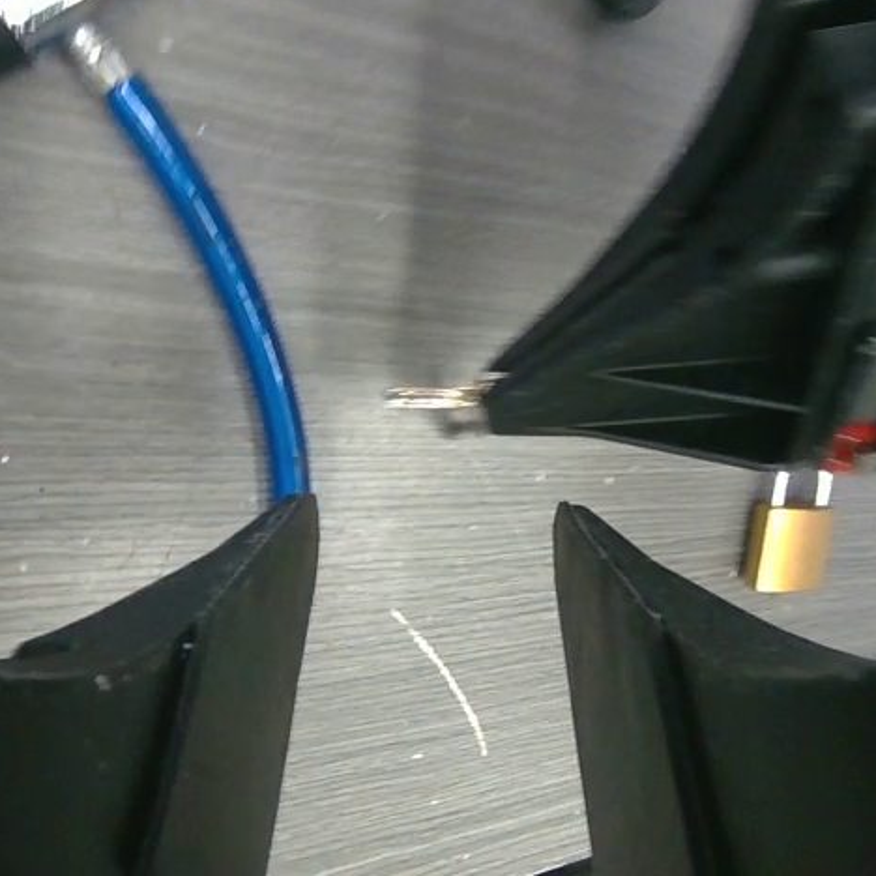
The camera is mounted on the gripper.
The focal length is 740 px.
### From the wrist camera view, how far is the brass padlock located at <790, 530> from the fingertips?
24.3 centimetres.

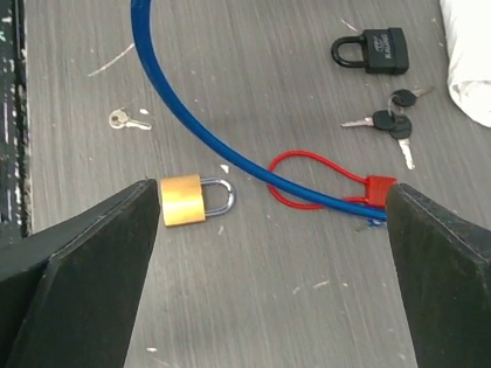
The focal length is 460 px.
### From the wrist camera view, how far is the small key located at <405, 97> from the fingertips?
42.1 centimetres.

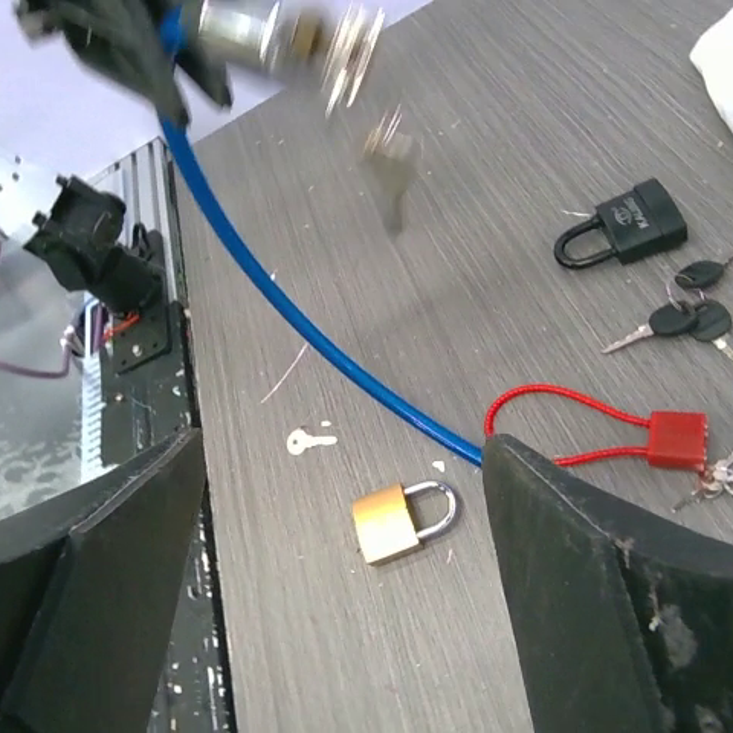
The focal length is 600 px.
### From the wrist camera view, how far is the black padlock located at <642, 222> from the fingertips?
38.0 centimetres.

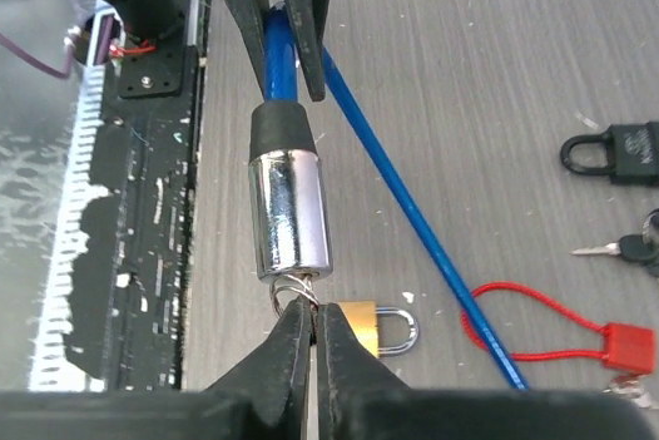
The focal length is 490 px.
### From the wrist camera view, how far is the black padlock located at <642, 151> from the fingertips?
39.1 centimetres.

